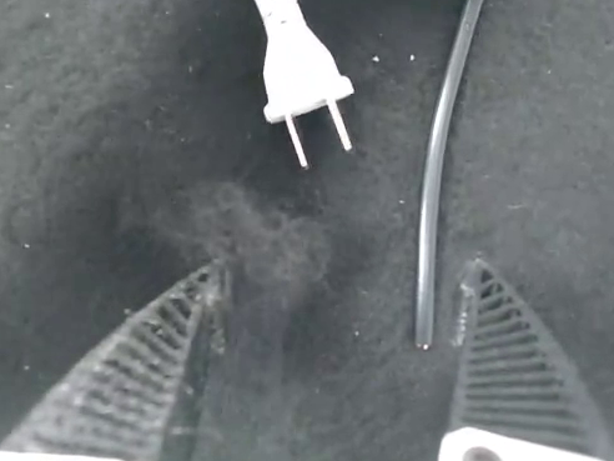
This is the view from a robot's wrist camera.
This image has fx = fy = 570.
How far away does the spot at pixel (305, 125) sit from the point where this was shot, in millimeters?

161

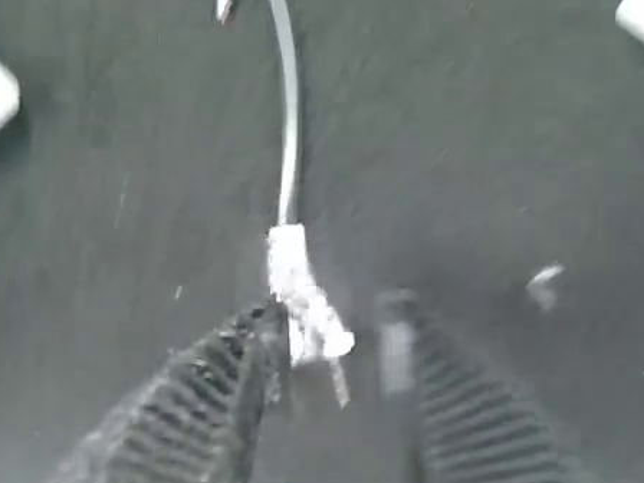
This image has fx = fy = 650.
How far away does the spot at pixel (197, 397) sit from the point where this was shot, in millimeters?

102

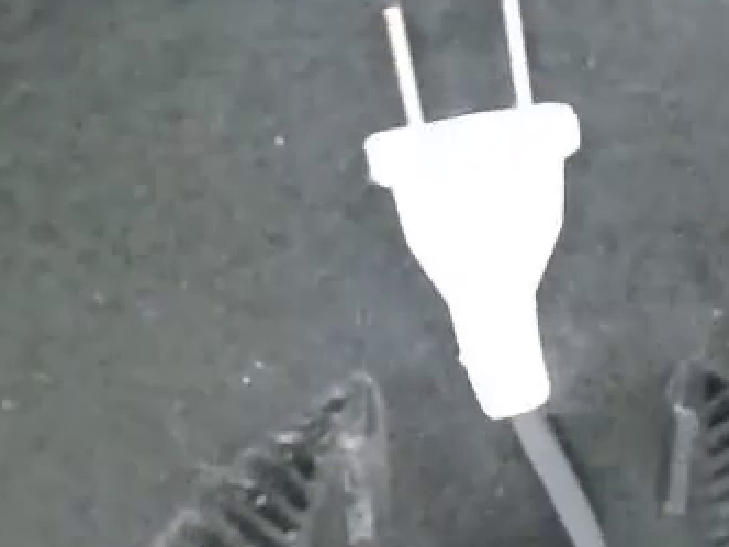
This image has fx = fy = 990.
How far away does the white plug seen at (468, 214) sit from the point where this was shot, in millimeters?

116

